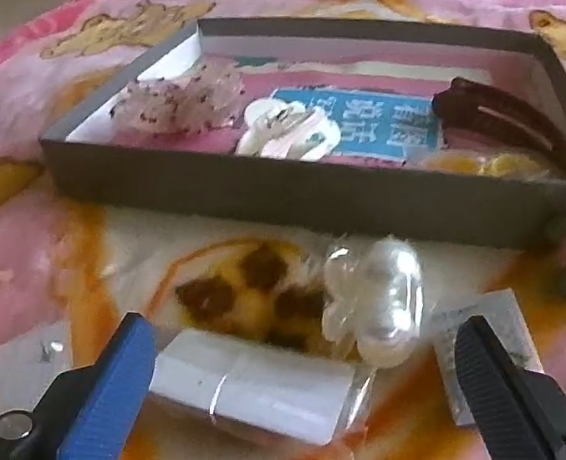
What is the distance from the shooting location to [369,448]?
6.27 inches

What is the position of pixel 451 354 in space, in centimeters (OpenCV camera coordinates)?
(6.1, 4.7, 17.9)

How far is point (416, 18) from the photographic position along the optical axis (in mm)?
506

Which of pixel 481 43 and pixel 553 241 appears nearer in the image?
pixel 553 241

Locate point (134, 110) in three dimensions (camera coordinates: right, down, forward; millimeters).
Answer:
(-91, -71, 297)

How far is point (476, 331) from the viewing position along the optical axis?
10.2 centimetres

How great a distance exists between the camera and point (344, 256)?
0.607ft

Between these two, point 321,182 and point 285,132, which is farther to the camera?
point 285,132

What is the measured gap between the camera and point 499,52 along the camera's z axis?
36.5cm

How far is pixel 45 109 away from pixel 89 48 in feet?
0.576

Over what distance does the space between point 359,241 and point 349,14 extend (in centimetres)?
38.3

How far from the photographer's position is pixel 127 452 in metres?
0.162

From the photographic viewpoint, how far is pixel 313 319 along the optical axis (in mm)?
199

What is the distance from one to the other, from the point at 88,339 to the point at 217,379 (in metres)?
0.067

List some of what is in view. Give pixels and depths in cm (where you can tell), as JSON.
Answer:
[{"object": "blue printed card", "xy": [344, 113]}, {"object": "white card insert", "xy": [252, 380], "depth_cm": 16.7}]

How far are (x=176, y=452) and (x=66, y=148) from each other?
175 millimetres

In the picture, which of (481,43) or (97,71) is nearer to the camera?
(481,43)

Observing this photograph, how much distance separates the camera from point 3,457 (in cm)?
6.6
